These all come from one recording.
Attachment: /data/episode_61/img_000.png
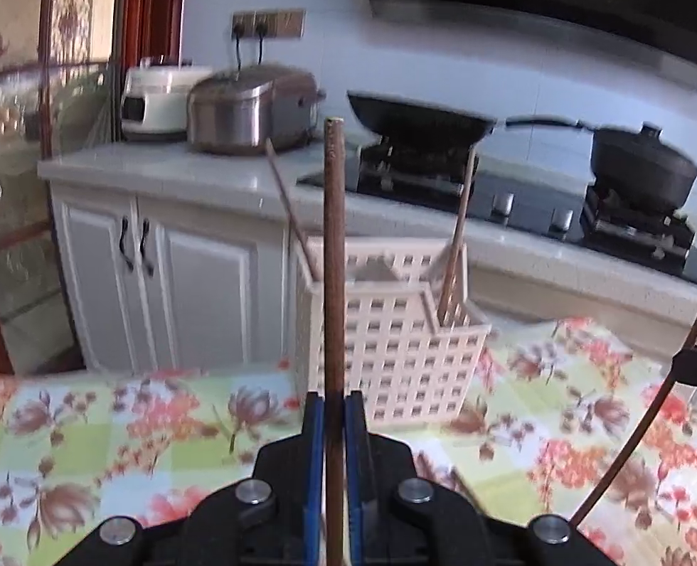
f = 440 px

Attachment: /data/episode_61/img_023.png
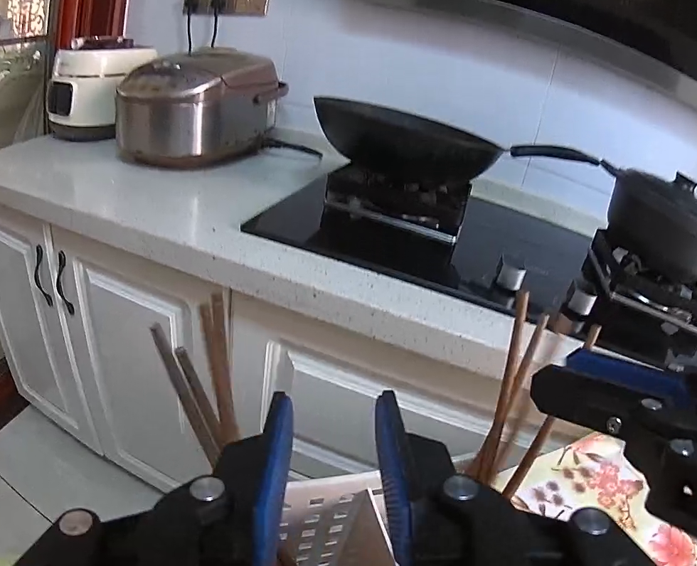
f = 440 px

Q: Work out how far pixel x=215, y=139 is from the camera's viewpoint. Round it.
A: 74 centimetres
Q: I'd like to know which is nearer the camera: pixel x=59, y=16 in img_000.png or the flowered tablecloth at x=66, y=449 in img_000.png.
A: the flowered tablecloth at x=66, y=449 in img_000.png
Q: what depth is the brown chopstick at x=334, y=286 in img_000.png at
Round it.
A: 12 centimetres
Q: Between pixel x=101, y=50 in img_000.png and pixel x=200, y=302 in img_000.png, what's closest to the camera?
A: pixel x=200, y=302 in img_000.png
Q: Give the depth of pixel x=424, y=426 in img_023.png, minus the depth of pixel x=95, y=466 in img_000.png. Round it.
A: 25 centimetres
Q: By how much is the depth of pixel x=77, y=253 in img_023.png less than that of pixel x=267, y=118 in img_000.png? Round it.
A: 33 centimetres
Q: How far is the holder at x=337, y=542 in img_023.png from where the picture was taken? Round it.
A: 23 centimetres
